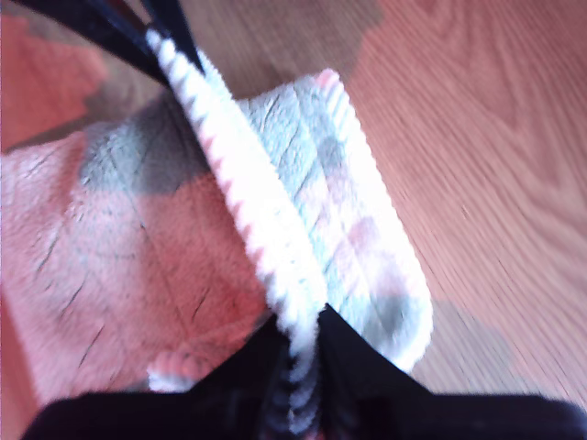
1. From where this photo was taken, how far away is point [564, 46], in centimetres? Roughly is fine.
22 cm.
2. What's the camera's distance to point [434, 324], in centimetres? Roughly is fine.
About 19 cm.
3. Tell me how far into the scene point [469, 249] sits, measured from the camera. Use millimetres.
Looks like 195 mm.
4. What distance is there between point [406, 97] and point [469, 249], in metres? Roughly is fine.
roughly 0.08 m
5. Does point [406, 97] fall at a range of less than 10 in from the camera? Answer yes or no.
Yes.
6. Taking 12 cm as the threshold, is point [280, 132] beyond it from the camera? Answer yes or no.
Yes.
